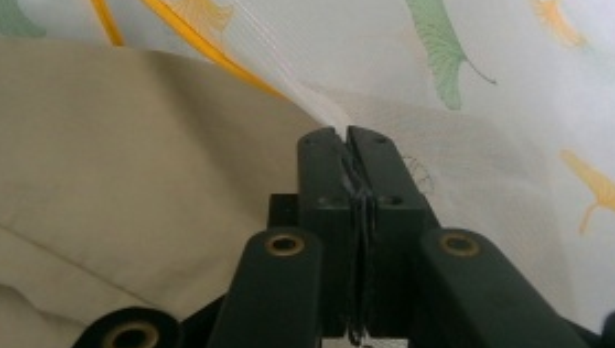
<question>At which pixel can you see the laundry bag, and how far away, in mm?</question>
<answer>497,73, 263 mm</answer>
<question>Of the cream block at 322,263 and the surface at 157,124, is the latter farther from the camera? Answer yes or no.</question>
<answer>I don't see any cream block in this image.</answer>
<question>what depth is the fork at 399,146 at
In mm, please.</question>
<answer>I don't see a fork.</answer>
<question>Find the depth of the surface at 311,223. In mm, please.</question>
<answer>Approx. 80 mm.</answer>
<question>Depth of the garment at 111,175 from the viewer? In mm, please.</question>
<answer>Approx. 167 mm.</answer>
